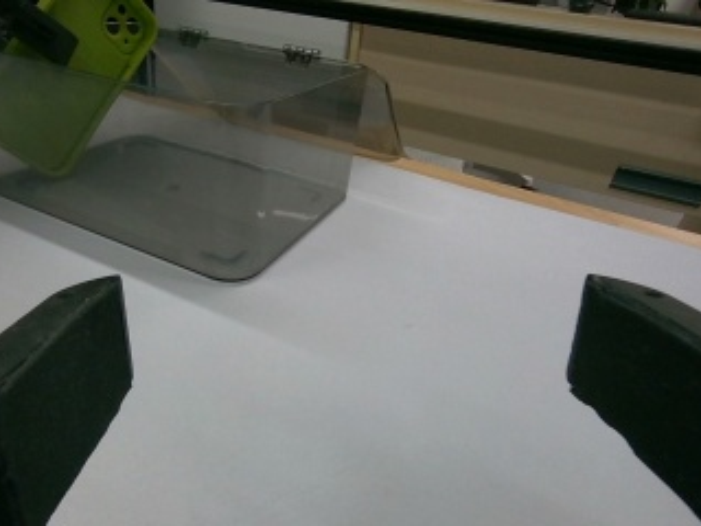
Operator: Is the point at (621, 174) less than 900 millimetres from the camera? Return JSON.
Robot: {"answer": false}
Operator: Depth-wise, how much farther is the point at (502, 358) than the point at (487, 432)? Give it in mm. Return JSON.
Robot: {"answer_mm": 43}
Operator: What depth does the camera see the phone case at (55, 93) at? Give it in mm. Return JSON.
Robot: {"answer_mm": 242}
Operator: How far off is the box at (176, 185) from whoever took this picture? Give it in mm. Return JSON.
Robot: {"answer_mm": 239}
Operator: Which is closer to where the photo was taken from, the point at (504, 84) or the point at (347, 483)? Return JSON.
Robot: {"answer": "point at (347, 483)"}
Operator: Which of the point at (686, 360) and the point at (366, 58) is the camera farther from? Return JSON.
Robot: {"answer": "point at (366, 58)"}
Operator: What's the length of the vector from the box at (176, 185) to the point at (621, 174)? Give it in mm. Return JSON.
Robot: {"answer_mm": 1371}
Operator: Give an estimate of the distance between the phone case at (55, 93) and the point at (502, 358). Give it in mm. Return JSON.
Robot: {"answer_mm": 272}
